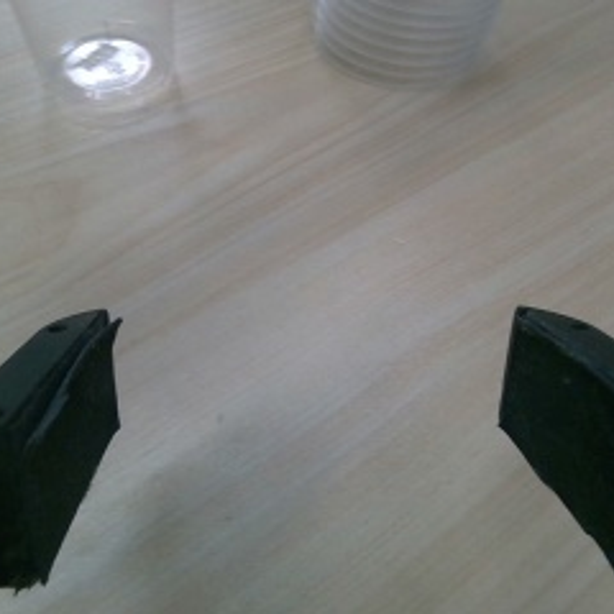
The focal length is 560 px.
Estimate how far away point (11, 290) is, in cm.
15.9
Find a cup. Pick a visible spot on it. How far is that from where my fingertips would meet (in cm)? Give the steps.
Where the fingertips would meet: at (303, 344), depth ≈ 11.4 cm
Cup: at (98, 42), depth ≈ 20.4 cm
Forward = object depth − fingertip depth = 20.4 − 11.4 = 9.0 cm
Right of the fingertips ≈ -6.8 cm
Down from the fingertips ≈ -10.5 cm
Total distance = √(forward² + right² + down²) = √(9.0² + (-6.8)² + (-10.5)²) = 15.4 cm
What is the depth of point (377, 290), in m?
0.166
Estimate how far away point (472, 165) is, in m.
0.195
